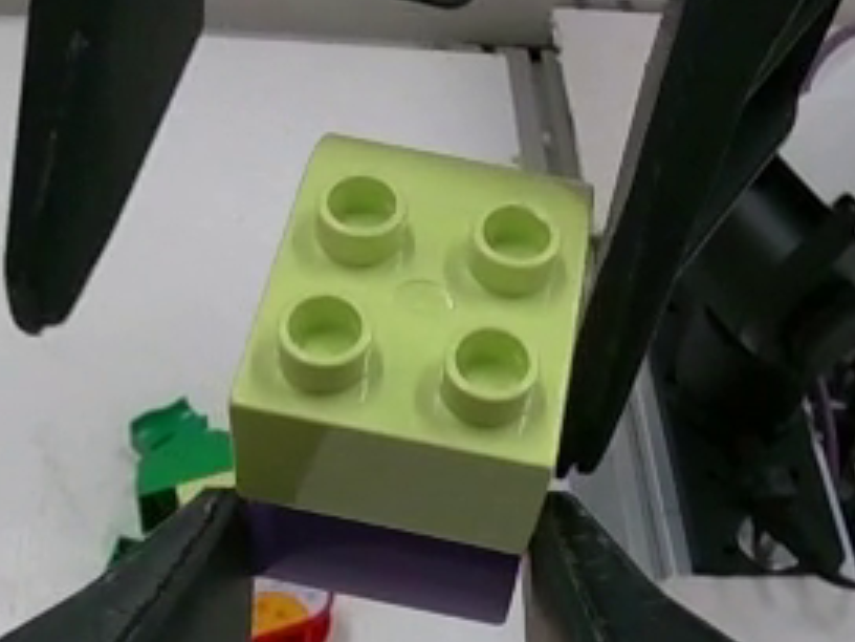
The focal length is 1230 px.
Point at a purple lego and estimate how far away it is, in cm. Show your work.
Position in the image: (319, 552)
Opposite edges: (252, 537), (514, 591)
Size in pixels = √((514 − 252)² + (591 − 537)²) = 268 px
True size ≈ 3.0 cm
Depth = focal length × true size ÷ size in pixels = 1230 × 3.0 ÷ 268 = 13.8 cm
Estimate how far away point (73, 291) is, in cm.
14.1
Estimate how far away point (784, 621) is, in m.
0.54
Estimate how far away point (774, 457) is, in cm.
58.1
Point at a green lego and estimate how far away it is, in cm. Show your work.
Position in the image: (410, 350)
Opposite edges: (375, 525), (448, 157)
Size in pixels = √((448 − 375)² + (525 − 157)²) = 375 px
True size ≈ 4.0 cm
Depth = focal length × true size ÷ size in pixels = 1230 × 4.0 ÷ 375 = 13.1 cm
